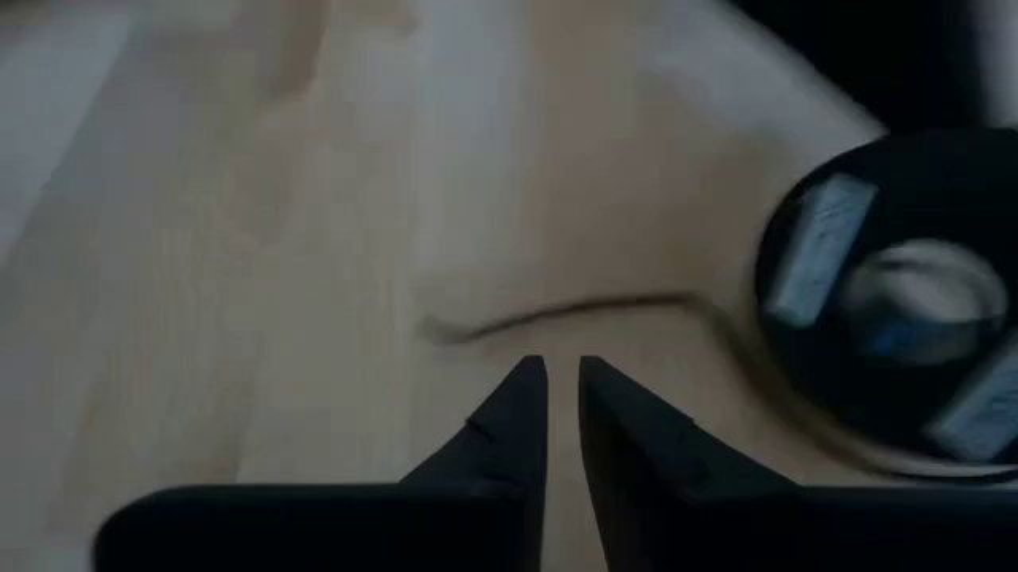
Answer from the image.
Prompt: Hey, how wide's the white label at column 839, row 200 in cm? Leave out the unit.
Response: 1.2

Prompt: Estimate the camera's range to the small round black spool at column 942, row 173. (Unit: cm) Leave out the unit.
Response: 10.7

Prompt: What's the camera's distance to the white label at column 839, row 200 in cm? Leave out the unit.
Response: 11.3

Prompt: Along its longest axis, how long is the white label at column 839, row 200 in cm? Leave out the unit.
Response: 3.4

